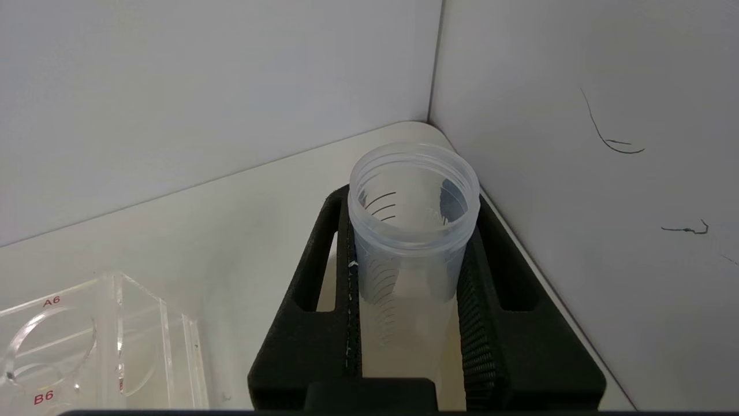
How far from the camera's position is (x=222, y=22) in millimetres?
187

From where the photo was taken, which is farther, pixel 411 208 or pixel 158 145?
pixel 158 145

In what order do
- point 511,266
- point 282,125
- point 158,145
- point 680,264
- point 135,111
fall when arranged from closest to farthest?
point 511,266, point 680,264, point 135,111, point 158,145, point 282,125

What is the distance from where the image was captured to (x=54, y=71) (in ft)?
0.572

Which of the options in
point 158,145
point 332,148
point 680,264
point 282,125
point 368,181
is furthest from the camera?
point 332,148

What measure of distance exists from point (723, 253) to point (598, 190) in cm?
4.9

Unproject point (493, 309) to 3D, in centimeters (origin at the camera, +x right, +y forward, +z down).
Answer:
(2.6, 8.0, 2.1)

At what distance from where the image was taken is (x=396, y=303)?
4.17 inches

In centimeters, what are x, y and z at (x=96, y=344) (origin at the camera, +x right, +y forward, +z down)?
(-12.5, 16.9, 5.9)

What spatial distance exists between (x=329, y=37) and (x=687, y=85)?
0.556 feet

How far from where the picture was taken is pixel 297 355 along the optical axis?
72 mm

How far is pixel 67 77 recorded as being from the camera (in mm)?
179

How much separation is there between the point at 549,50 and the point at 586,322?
0.457 feet

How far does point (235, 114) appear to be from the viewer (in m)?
0.232

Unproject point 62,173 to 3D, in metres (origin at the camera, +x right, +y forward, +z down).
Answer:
(-0.180, 0.216, -0.023)

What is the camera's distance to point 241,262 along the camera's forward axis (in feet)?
0.775

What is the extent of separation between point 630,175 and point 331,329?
0.438ft

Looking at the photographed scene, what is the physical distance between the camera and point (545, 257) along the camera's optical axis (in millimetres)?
215

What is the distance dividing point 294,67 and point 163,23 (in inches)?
2.74

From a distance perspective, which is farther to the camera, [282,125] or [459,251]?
[282,125]

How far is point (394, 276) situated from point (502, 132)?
0.488ft

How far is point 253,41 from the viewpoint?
0.656 ft

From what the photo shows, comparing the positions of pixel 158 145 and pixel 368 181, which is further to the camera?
pixel 158 145
